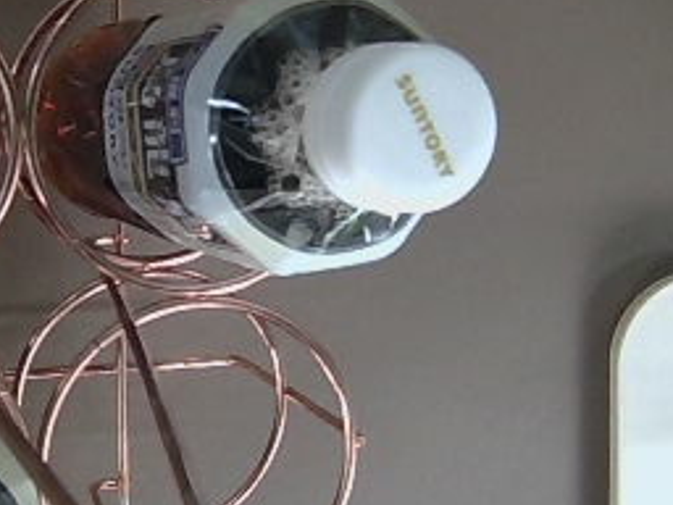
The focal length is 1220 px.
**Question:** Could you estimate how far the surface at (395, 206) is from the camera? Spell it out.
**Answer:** twenty-three centimetres

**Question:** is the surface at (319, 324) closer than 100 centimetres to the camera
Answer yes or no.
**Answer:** yes

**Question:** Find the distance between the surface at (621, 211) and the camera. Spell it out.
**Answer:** fifty-two centimetres

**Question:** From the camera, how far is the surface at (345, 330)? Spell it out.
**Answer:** forty-nine centimetres

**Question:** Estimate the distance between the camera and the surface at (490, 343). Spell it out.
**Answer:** fifty-one centimetres

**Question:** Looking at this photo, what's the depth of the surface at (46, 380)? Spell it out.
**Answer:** forty-five centimetres

